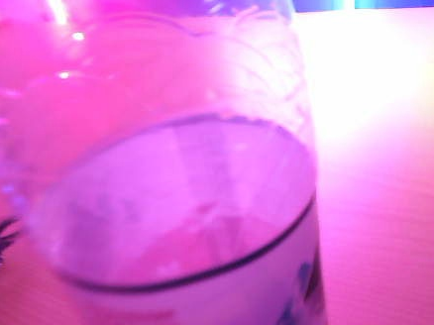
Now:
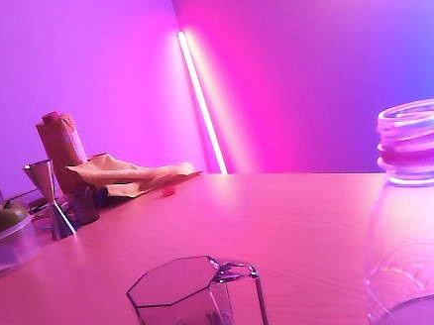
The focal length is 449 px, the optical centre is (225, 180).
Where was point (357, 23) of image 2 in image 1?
out of view
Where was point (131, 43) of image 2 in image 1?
out of view
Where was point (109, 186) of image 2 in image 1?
out of view
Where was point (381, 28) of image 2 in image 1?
out of view
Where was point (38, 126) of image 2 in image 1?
out of view
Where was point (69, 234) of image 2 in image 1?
out of view
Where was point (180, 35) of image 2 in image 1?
out of view
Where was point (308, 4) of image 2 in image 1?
out of view
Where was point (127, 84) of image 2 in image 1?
out of view
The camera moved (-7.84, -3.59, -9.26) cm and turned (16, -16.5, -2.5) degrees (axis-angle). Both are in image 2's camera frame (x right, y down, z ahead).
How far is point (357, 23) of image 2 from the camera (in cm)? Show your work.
Match in image 1: out of view, so can't triangulate
Depth ~ 193.9 cm
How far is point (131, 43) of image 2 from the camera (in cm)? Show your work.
Match in image 1: out of view, so can't triangulate
Depth ~ 233.4 cm
